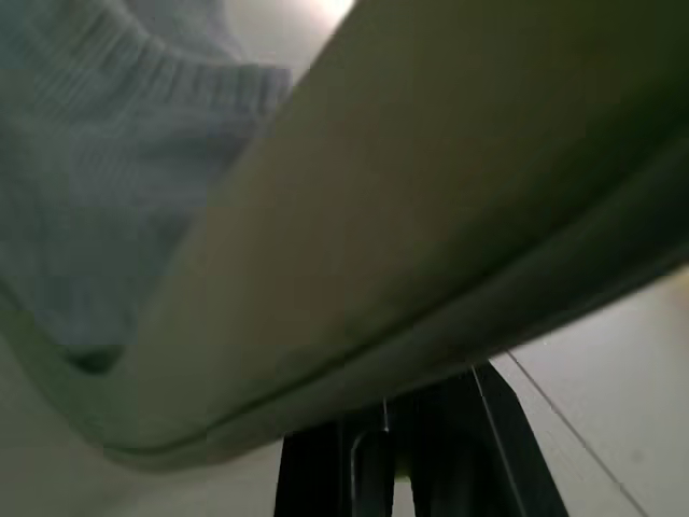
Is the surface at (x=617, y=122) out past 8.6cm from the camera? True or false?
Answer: False
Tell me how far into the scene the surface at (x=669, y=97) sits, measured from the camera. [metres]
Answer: 0.035m
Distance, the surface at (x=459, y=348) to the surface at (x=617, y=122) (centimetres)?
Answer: 3.6cm
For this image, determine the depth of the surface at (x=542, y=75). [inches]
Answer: 1.5in
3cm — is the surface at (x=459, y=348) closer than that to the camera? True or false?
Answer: False
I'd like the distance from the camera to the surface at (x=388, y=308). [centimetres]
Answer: 6.1cm
